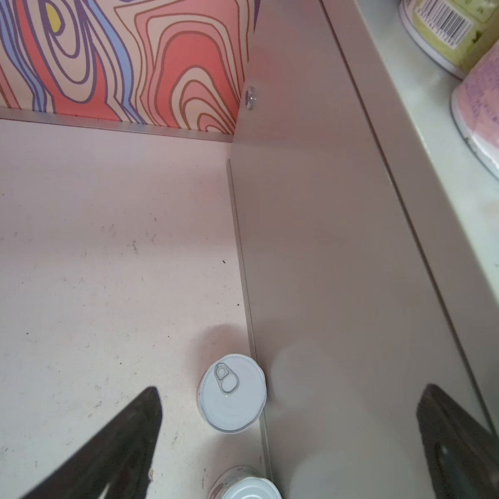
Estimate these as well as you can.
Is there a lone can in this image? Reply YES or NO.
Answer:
YES
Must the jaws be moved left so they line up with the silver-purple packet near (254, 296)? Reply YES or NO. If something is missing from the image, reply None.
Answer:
None
